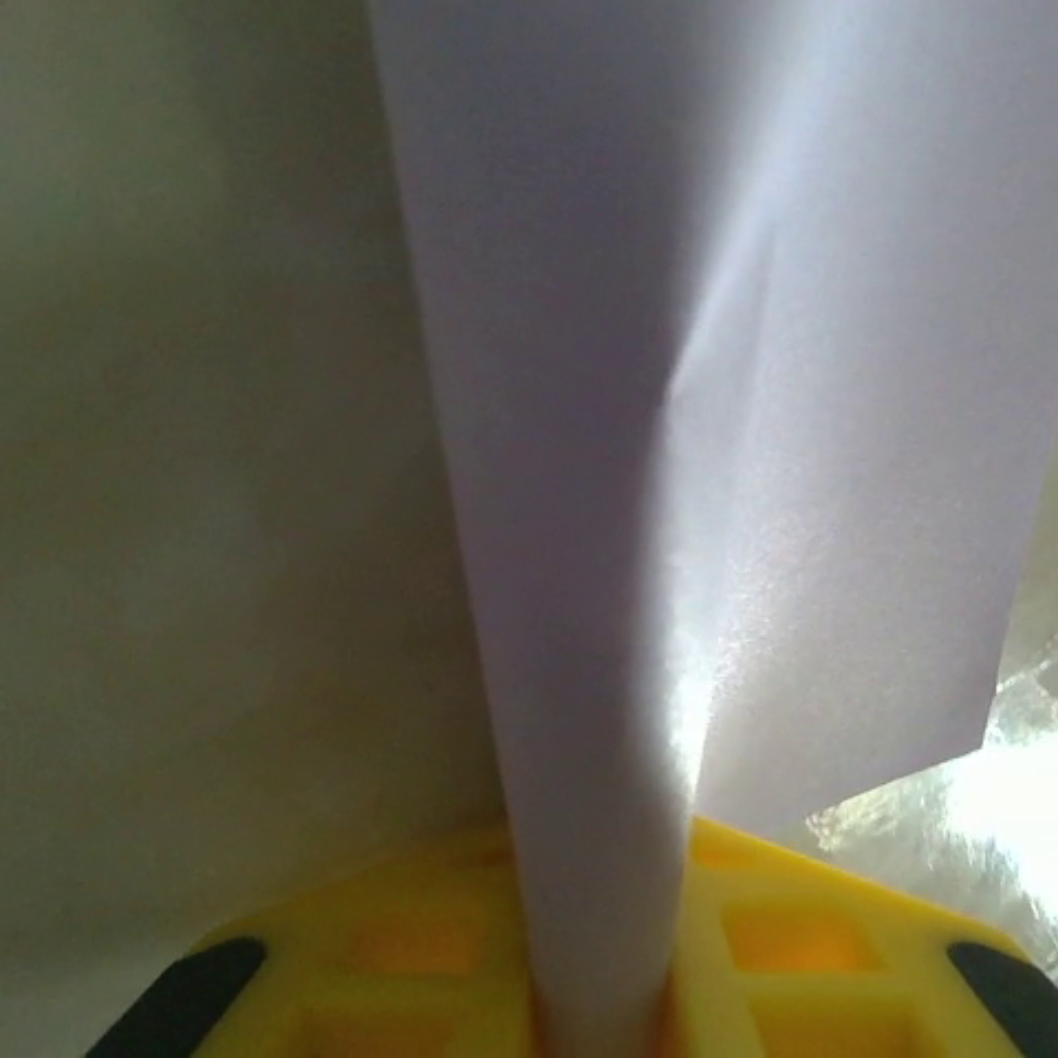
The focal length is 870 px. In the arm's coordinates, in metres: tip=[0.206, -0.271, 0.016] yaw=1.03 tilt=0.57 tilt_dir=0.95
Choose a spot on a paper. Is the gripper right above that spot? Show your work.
Paper: at (757, 258)
Spot straight below the gripper: (588, 831)
Gap right in the image ≈ 0.012 m
Gap up in the image ≈ 0.061 m
Image right, in the arm's axes = (cos(yaw), sin(yaw)) = (cos(1.03), sin(1.03)) = (0.515, 0.857)
Image up, in the arm's axes = (-sin(yaw), cos(yaw)) = (-0.857, 0.515)
Move = gap right × image right + gap up × image up = 0.012 × (0.515, 0.857) + 0.061 × (-0.857, 0.515) = (-0.046, 0.042) m
Goal = tip + move = (0.206, -0.271) + (-0.046, 0.042) = (0.160, -0.229) m
Distance to move = √((-0.046)² + 0.042²) = 0.062 m
Lined up (within 0.02 m)? 0.062 ≥ 0.02, so no
